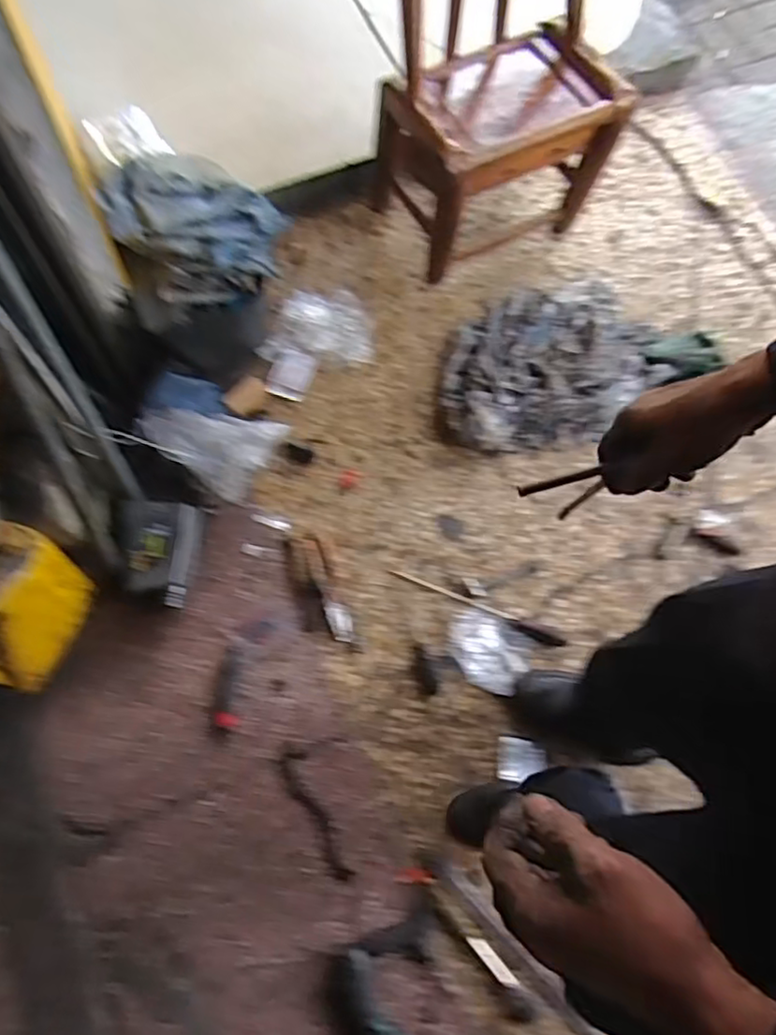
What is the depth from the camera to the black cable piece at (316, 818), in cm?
108.8
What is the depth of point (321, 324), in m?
1.336
